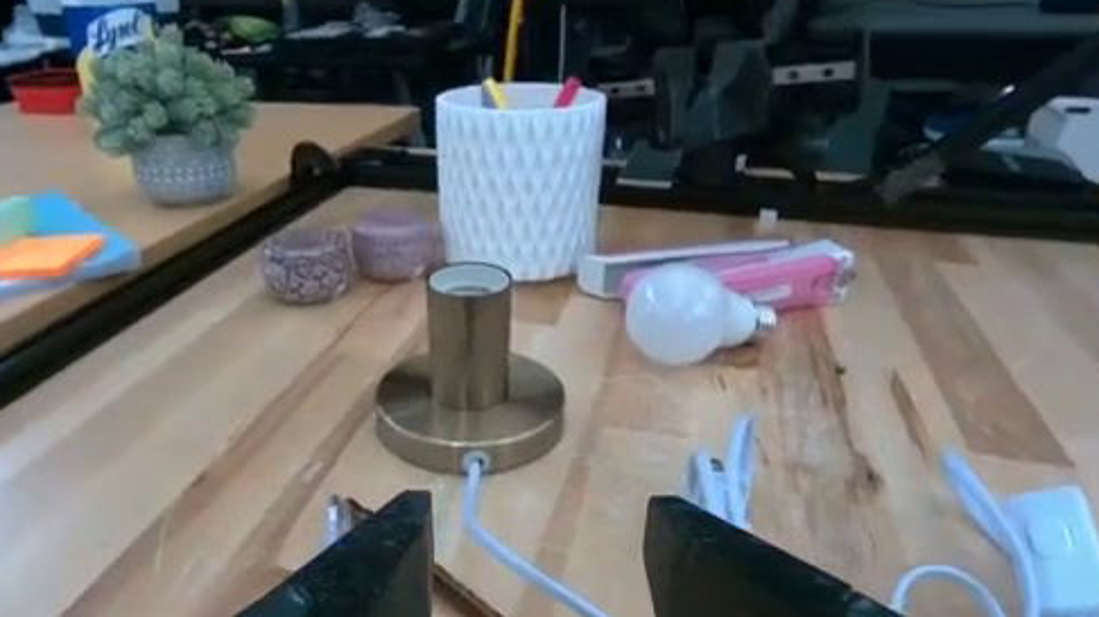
From this vantage point, how far off is the lightbulb located at (688, 317) (inches)? No need to be exact.
=> 16in
Is the lightbulb located at (688, 317) more than 2in wide, edge to edge?
=> yes
